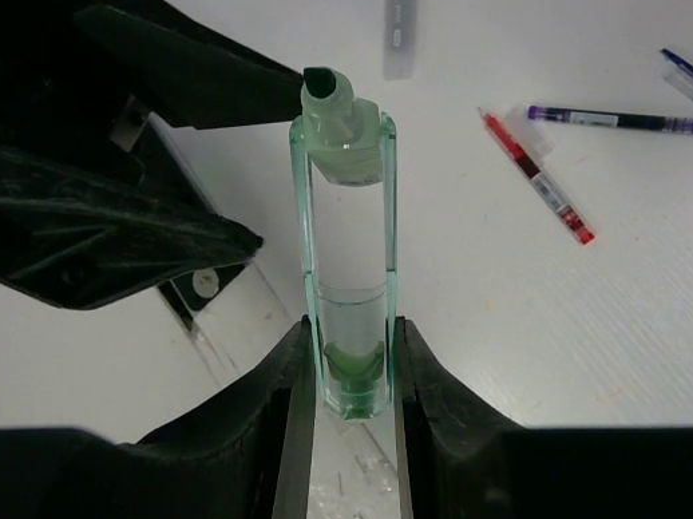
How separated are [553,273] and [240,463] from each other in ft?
1.106

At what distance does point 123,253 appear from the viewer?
0.167 meters

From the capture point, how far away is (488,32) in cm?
37.4

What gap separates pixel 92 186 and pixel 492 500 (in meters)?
0.131

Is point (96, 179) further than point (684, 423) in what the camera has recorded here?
No

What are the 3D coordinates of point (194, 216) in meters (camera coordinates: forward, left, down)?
(0.140, 0.039, -0.011)

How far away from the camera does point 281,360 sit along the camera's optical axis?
0.108 metres

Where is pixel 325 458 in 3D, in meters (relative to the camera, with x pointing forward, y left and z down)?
(0.448, 0.017, 0.168)

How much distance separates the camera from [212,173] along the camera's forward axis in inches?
19.38

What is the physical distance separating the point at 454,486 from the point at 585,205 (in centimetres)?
34.5

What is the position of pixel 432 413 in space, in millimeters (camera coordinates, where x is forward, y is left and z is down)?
(79, -13, 23)

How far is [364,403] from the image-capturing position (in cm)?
15.2

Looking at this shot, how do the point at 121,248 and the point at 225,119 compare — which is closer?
the point at 121,248

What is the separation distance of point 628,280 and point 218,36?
30.1cm

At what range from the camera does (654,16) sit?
0.327m

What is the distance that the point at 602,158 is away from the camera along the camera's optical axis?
1.131 feet

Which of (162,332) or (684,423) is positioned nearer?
(684,423)

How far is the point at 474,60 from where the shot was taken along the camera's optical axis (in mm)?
380

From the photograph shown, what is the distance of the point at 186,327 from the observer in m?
0.513

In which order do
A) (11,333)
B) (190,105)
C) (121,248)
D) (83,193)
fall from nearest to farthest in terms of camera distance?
(83,193) < (121,248) < (190,105) < (11,333)

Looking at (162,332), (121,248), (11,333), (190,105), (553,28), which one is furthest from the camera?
(11,333)

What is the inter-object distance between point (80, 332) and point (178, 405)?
0.490 feet

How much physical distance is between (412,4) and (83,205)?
0.335m
